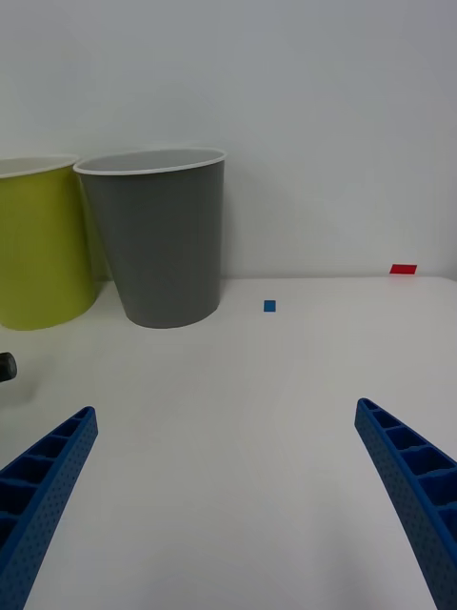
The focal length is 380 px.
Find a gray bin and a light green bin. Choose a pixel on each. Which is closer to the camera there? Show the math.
Gray bin: pixel (167, 237), depth ≈ 48.5 cm
Light green bin: pixel (39, 248), depth ≈ 54.8 cm
Compare the depths: 48.5 < 54.8
Closer to the camera: gray bin
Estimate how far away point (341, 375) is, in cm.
43.3
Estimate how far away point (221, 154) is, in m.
0.524
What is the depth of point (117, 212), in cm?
47.5
